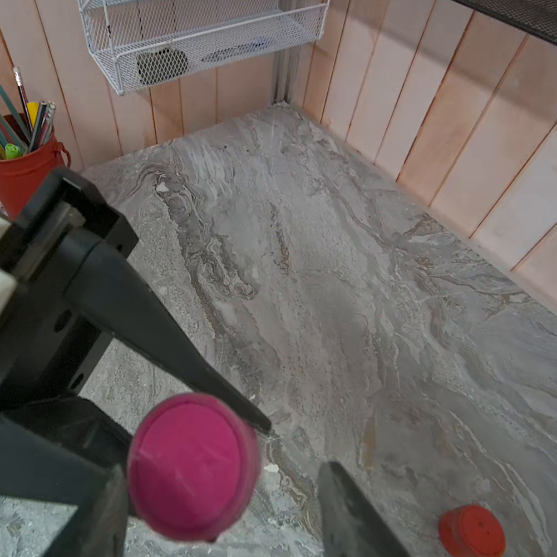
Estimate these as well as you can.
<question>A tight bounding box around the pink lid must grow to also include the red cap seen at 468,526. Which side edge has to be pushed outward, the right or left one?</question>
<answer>Right.</answer>
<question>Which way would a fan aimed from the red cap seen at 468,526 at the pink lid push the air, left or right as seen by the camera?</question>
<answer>Left.</answer>
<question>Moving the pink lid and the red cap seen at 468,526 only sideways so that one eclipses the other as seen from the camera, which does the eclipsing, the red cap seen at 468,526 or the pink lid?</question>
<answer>The pink lid.</answer>
